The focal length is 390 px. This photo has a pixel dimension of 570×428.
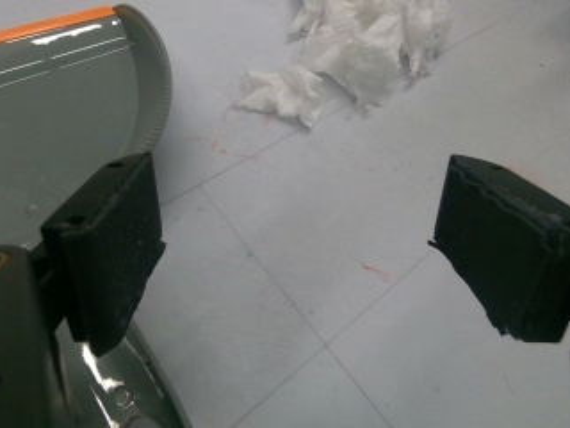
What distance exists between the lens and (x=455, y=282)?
175 millimetres

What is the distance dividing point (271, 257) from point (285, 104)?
8.8 cm

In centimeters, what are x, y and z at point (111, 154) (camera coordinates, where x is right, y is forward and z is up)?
(-8.1, 17.7, 2.8)

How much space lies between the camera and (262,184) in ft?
0.603

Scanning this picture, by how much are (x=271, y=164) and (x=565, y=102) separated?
20.5 cm

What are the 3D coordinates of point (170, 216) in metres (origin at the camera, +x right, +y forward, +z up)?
(-0.050, 0.167, -0.001)

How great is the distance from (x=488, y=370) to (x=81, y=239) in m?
0.162

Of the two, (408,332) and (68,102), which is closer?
(408,332)

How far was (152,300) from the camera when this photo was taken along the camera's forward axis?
14.8 centimetres

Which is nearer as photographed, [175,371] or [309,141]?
[175,371]

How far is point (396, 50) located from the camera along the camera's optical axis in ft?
0.689

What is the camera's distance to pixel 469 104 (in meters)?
0.237

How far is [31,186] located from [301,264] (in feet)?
0.402

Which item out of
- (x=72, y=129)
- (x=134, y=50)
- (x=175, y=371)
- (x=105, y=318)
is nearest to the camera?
(x=105, y=318)

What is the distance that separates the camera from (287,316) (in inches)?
6.09

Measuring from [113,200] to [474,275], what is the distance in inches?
3.29

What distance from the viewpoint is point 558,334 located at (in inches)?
3.11

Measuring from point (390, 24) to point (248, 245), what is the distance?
14.2cm

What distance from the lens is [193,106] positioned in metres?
0.201

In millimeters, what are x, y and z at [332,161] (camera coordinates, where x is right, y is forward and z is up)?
(24, 198, 27)

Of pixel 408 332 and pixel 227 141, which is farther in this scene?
pixel 227 141

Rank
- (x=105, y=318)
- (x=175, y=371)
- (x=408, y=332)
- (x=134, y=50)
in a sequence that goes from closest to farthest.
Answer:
(x=105, y=318) → (x=175, y=371) → (x=408, y=332) → (x=134, y=50)

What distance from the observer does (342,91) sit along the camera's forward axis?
0.225 meters
